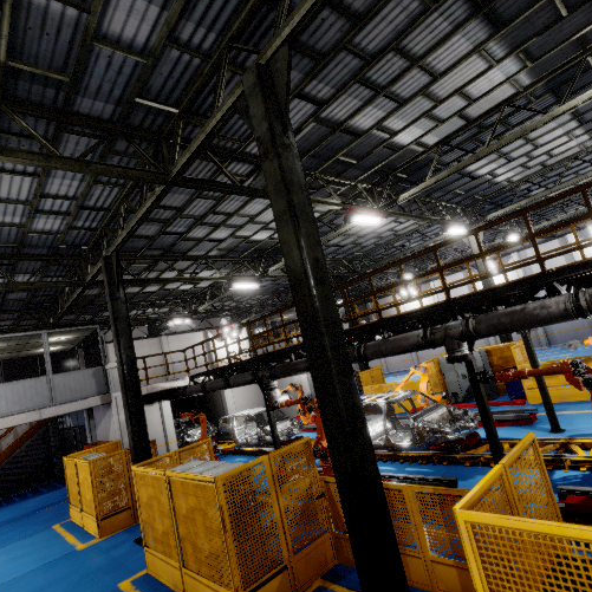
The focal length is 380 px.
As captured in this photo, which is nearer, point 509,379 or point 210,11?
point 210,11

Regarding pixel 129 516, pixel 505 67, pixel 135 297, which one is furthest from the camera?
pixel 135 297

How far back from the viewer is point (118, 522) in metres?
11.8

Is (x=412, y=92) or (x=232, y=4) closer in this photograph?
(x=232, y=4)

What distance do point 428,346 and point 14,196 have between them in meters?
10.6

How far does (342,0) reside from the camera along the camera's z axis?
6.16 m

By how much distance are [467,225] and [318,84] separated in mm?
12887

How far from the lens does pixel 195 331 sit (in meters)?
32.4

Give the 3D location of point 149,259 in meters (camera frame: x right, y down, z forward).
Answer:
(-5.92, -1.49, 15.58)

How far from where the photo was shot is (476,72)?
8685 mm

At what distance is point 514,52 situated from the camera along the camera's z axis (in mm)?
8168

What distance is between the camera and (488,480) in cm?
338

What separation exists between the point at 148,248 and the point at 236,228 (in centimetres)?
344

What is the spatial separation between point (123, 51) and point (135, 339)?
25878 mm

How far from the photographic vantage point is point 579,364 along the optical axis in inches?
235

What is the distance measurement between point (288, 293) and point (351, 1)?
24510 mm

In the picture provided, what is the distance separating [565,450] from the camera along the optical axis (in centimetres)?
910

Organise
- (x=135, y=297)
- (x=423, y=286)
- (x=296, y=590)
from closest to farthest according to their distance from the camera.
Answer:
(x=296, y=590)
(x=135, y=297)
(x=423, y=286)

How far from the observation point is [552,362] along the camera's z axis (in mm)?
13497

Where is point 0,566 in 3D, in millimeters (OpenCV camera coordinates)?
(-8445, 7749, 11201)

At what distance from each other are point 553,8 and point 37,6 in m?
9.02

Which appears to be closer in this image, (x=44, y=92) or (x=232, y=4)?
(x=232, y=4)

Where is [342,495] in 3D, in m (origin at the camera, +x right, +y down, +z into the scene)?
(0.59, 2.53, 4.78)
